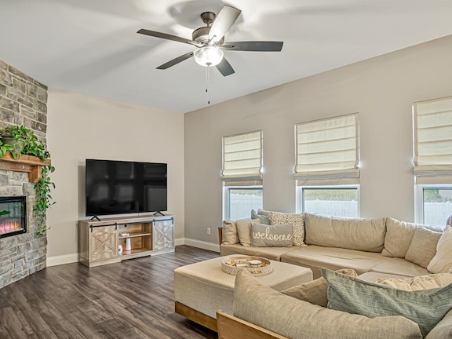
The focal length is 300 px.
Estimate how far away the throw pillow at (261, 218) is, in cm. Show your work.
Edges: (250, 215), (270, 220)
Real size ≈ 29.8 cm
Apparent size = √((270 - 250)² + (220 - 215)²) = 21 px
Depth = focal length · real size / apparent size = 300 · 29.8 / 21 = 425.7 cm
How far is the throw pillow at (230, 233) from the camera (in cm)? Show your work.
Edges: (230, 220), (230, 244)
Real size ≈ 34.0 cm
Apparent size = 244 - 220 = 24 px
Depth = focal length · real size / apparent size = 300 · 34.0 / 24 = 425.0 cm
